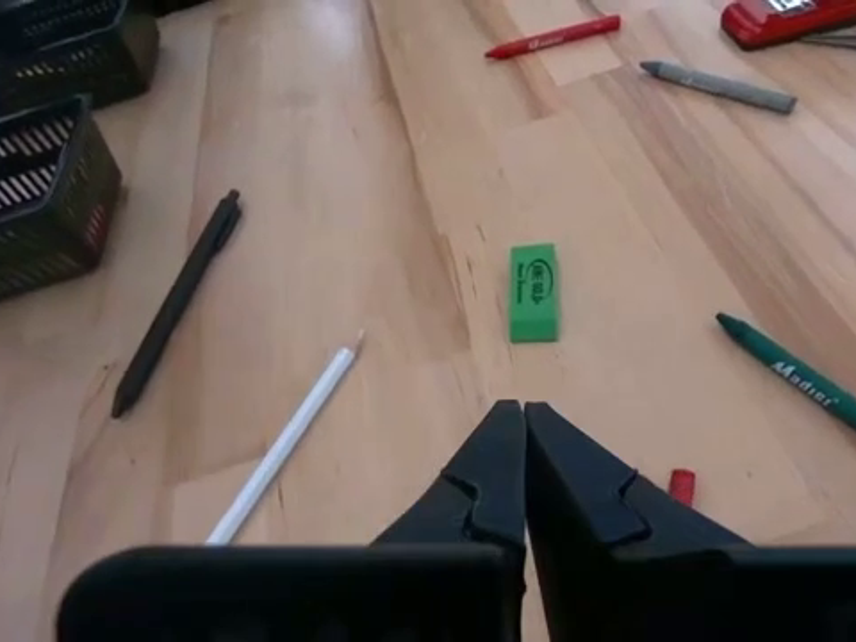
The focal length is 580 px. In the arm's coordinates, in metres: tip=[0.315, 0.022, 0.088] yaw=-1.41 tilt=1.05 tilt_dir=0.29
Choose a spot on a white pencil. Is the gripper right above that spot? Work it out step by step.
White pencil: pixel (275, 457)
Going straight down, the gripper lands at: (571, 571)
Error right in the picture ≈ -0.111 m
Error up in the picture ≈ 0.047 m
Picture right, in the arm's axes = (cos(yaw), sin(yaw)) = (cos(-1.41), sin(-1.41)) = (0.160, -0.987)
Picture up, in the arm's axes = (-sin(yaw), cos(yaw)) = (0.987, 0.160)
Move = error right × picture right + error up × picture up = -0.111 × (0.160, -0.987) + 0.047 × (0.987, 0.160) = (0.029, 0.117) m
Target = tip + move = (0.315, 0.022) + (0.029, 0.117) = (0.344, 0.139) m
Length of the move = √(0.029² + 0.117²) = 0.121 m
Lined up (within 0.02 m)? 0.121 ≥ 0.02, so no
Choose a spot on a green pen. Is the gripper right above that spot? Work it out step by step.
Green pen: pixel (806, 380)
Going straight down, the gripper lands at: (571, 571)
Error right in the picture ≈ 0.089 m
Error up in the picture ≈ 0.056 m
Picture right, in the arm's axes = (cos(yaw), sin(yaw)) = (cos(-1.41), sin(-1.41)) = (0.160, -0.987)
Picture up, in the arm's axes = (-sin(yaw), cos(yaw)) = (0.987, 0.160)
Move = error right × picture right + error up × picture up = 0.089 × (0.160, -0.987) + 0.056 × (0.987, 0.160) = (0.070, -0.079) m
Target = tip + move = (0.315, 0.022) + (0.070, -0.079) = (0.385, -0.057) m
Length of the move = √(0.070² + (-0.079)²) = 0.106 m
Lined up (within 0.02 m)? 0.106 ≥ 0.02, so no
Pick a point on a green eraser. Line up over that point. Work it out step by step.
Green eraser: pixel (534, 300)
Going straight down, the gripper lands at: (571, 571)
Error right in the picture ≈ -0.004 m
Error up in the picture ≈ 0.107 m
Picture right, in the arm's axes = (cos(yaw), sin(yaw)) = (cos(-1.41), sin(-1.41)) = (0.160, -0.987)
Picture up, in the arm's axes = (-sin(yaw), cos(yaw)) = (0.987, 0.160)
Move = error right × picture right + error up × picture up = -0.004 × (0.160, -0.987) + 0.107 × (0.987, 0.160) = (0.105, 0.021) m
Target = tip + move = (0.315, 0.022) + (0.105, 0.021) = (0.420, 0.043) m
Length of the move = √(0.105² + 0.021²) = 0.107 m
Already lined up (within 0.02 m)? 0.107 ≥ 0.02, so no
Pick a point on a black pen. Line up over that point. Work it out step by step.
Black pen: pixel (229, 213)
Going straight down, the gripper lands at: (571, 571)
Error right in the picture ≈ -0.169 m
Error up in the picture ≈ 0.199 m
Picture right, in the arm's axes = (cos(yaw), sin(yaw)) = (cos(-1.41), sin(-1.41)) = (0.160, -0.987)
Picture up, in the arm's axes = (-sin(yaw), cos(yaw)) = (0.987, 0.160)
Move = error right × picture right + error up × picture up = -0.169 × (0.160, -0.987) + 0.199 × (0.987, 0.160) = (0.169, 0.199) m
Target = tip + move = (0.315, 0.022) + (0.169, 0.199) = (0.484, 0.221) m
Length of the move = √(0.169² + 0.199²) = 0.261 m
Already lined up (within 0.02 m)? 0.261 ≥ 0.02, so no
